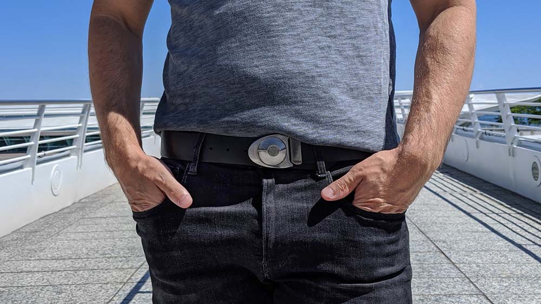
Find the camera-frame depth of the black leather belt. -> 1166 mm
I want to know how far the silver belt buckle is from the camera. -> 1152 mm
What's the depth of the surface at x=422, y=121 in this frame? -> 1153 mm
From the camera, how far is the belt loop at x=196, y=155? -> 1208 mm
